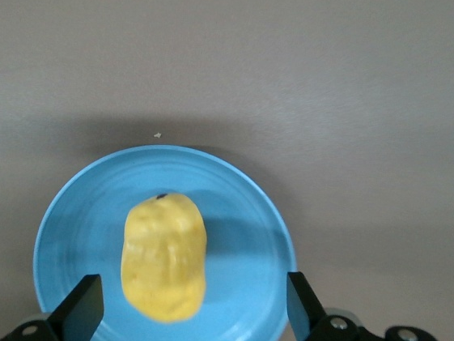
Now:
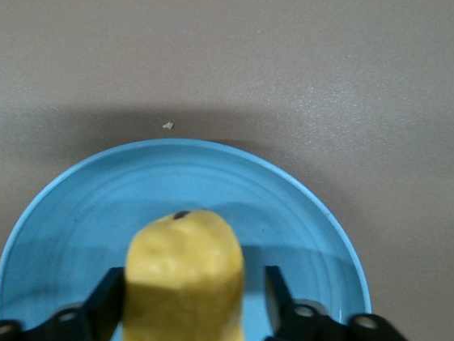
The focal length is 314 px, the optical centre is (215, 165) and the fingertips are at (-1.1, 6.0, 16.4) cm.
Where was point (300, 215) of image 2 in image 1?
[249, 198]
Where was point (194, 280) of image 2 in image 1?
[168, 236]
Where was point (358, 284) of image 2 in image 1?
[286, 246]
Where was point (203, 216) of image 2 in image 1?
[176, 197]
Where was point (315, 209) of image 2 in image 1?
[257, 194]
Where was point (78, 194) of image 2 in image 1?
[93, 184]
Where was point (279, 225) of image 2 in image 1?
[234, 205]
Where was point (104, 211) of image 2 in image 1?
[111, 196]
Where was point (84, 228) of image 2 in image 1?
[96, 208]
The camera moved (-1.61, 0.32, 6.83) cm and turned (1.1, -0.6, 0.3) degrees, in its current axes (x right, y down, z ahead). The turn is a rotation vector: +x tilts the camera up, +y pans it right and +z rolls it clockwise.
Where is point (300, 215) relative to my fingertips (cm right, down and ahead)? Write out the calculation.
In image 1: (249, 198)
Lens distortion: small
Corrected for the turn = (249, 198) rotated by (-1.1, 0.6, -0.3) degrees = (253, 204)
Disparity in x = 253 - 300 = -47 px
Pixels from centre = 253 - 215 = 38 px
Depth = (focal length * move right - pixels from centre * move ahead) / disparity = (314 * (-1.61) - 38 * 6.83) / (-47) = (-505.54 - 259.54) / (-47) = -765.08 / (-47) = 16.3 cm
Right of the camera = (x - centre x) * depth / focal length = (300 - 215) * 16.3 / 314 = 4.4 cm
Down from the camera = (y - centre y) * depth / focal length = (215 - 165) * 16.3 / 314 = 2.6 cm
From the fingertips = (right, down, depth) - fingertips = (4.4, 2.6, 16.3) - (-1.1, 6.0, 16.4) = (5.5, -3.4, -0.1) cm
Would the fingertips close on that exact spot? no
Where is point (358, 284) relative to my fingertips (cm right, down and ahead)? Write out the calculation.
In image 1: (286, 246)
Lens distortion: small
Corrected for the turn = (286, 246) rotated by (-1.1, 0.6, -0.3) degrees = (290, 252)
Disparity in x = 290 - 358 = -68 px
Pixels from centre = 290 - 215 = 75 px
Depth = (focal length * move right - pixels from centre * move ahead) / disparity = (314 * (-1.61) - 75 * 6.83) / (-68) = (-505.54 - 512.25) / (-68) = -1017.79 / (-68) = 15.0 cm
Right of the camera = (x - centre x) * depth / focal length = (358 - 215) * 15.0 / 314 = 6.8 cm
Down from the camera = (y - centre y) * depth / focal length = (284 - 165) * 15.0 / 314 = 5.7 cm
From the fingertips = (right, down, depth) - fingertips = (6.8, 5.7, 15.0) - (-1.1, 6.0, 16.4) = (7.9, -0.3, -1.4) cm
Would the fingertips close on that exact spot? no
